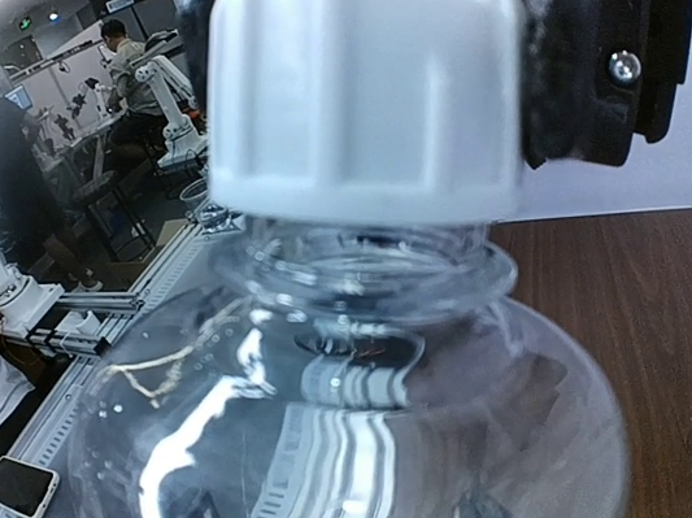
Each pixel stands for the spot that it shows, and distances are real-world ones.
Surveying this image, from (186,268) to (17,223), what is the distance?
207.9 centimetres

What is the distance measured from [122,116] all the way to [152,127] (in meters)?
0.258

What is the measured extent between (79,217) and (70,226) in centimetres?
12.5

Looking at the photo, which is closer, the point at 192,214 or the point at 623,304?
the point at 623,304

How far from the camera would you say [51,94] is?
274.2 cm

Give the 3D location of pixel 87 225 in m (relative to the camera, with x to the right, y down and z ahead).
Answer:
(-1.812, -0.237, 2.727)

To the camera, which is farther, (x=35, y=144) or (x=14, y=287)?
(x=35, y=144)

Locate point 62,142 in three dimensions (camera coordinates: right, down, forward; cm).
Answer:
(-217.7, -90.5, 283.5)

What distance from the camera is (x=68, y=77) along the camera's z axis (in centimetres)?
286.3

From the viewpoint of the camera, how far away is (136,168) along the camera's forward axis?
323.2 cm

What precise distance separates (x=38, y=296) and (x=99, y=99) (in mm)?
2998

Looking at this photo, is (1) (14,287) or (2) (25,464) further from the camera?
(1) (14,287)

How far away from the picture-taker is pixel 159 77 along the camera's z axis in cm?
113.1

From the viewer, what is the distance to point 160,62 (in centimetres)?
110.3

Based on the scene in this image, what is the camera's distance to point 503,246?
56.7 cm

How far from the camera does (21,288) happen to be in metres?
0.749

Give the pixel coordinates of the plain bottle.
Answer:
[348, 442]

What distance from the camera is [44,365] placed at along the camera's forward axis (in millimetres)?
785
